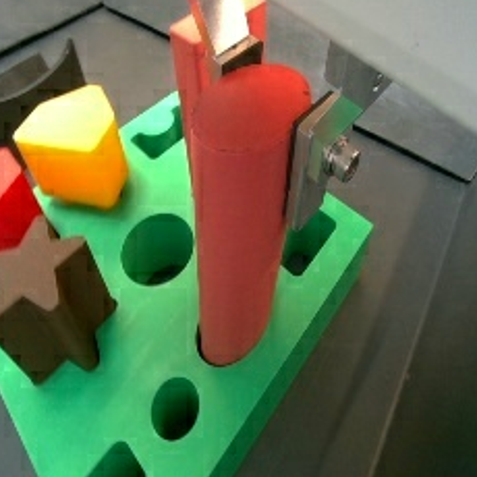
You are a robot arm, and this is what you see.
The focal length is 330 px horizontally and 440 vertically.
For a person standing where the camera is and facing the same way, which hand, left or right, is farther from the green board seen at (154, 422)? right
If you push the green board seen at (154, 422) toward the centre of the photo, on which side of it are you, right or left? left
